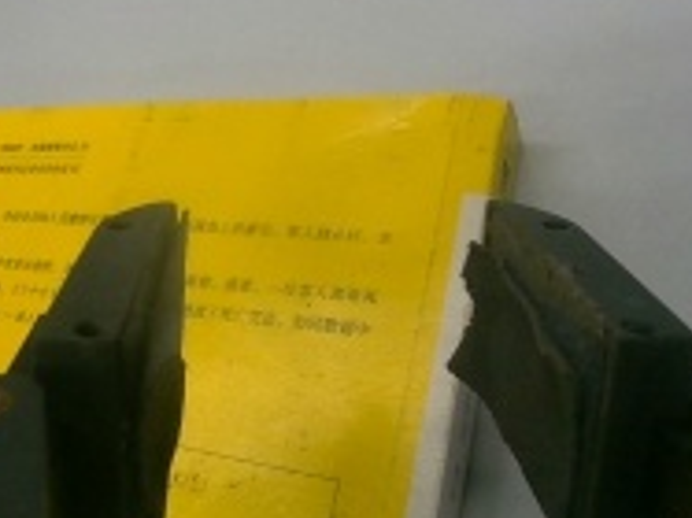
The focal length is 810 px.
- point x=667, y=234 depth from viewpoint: 13.9 centimeters
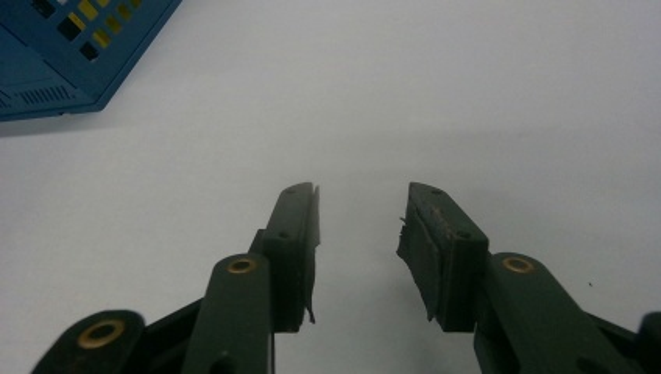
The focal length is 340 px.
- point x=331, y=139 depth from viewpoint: 17.1 centimeters
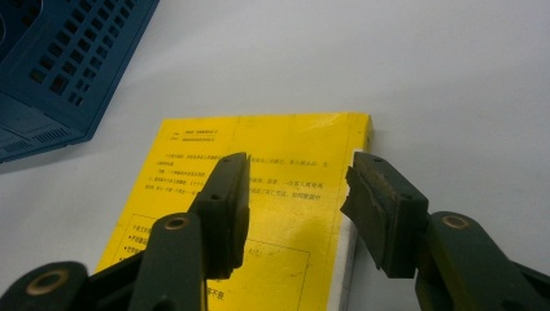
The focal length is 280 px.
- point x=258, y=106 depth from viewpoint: 19.8 centimeters
